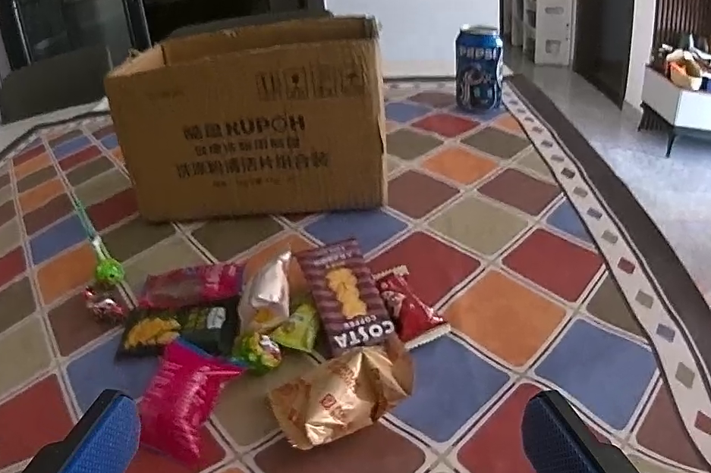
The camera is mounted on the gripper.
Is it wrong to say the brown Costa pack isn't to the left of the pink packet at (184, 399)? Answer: no
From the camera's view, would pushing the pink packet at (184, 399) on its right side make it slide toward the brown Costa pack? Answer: no
